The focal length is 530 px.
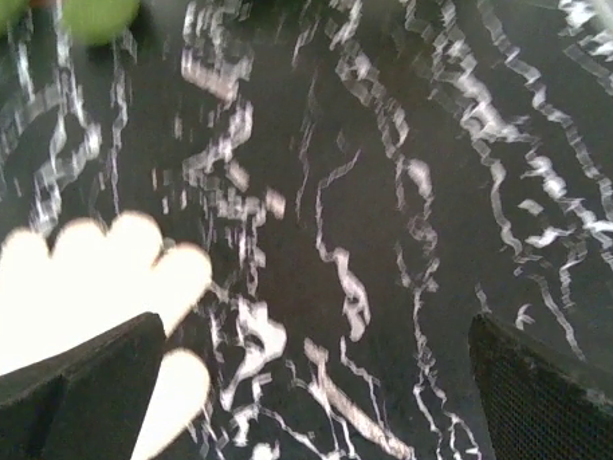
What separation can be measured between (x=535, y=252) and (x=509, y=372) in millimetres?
178

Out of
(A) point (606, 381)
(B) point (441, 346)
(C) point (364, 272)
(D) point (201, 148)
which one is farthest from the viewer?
(D) point (201, 148)

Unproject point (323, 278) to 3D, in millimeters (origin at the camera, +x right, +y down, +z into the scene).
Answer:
(10, 27, 290)

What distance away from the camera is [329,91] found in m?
0.362

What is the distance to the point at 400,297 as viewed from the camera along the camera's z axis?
0.908 feet

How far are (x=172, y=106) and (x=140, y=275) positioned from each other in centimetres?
13.5

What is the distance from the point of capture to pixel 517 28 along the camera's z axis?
1.193 feet

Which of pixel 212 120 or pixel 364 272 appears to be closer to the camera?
pixel 364 272

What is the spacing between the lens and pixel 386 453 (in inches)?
9.37

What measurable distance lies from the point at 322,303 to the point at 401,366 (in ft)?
0.177

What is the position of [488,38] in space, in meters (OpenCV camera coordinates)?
(0.126, -0.132, 0.363)

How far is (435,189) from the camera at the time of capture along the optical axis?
12.10 inches

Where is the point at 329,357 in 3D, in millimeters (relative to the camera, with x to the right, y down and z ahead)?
(12, 65, 266)

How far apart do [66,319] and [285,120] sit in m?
0.182

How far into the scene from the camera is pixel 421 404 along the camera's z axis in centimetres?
24.6

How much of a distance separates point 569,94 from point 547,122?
0.091ft

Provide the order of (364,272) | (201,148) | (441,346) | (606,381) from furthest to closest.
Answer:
(201,148) → (364,272) → (441,346) → (606,381)

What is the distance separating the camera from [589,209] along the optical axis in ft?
0.931

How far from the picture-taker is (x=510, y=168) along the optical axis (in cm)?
30.6

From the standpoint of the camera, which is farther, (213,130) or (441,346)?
(213,130)

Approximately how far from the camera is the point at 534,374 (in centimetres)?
10.2

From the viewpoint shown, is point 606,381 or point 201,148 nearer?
point 606,381

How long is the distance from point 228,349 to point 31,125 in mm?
243
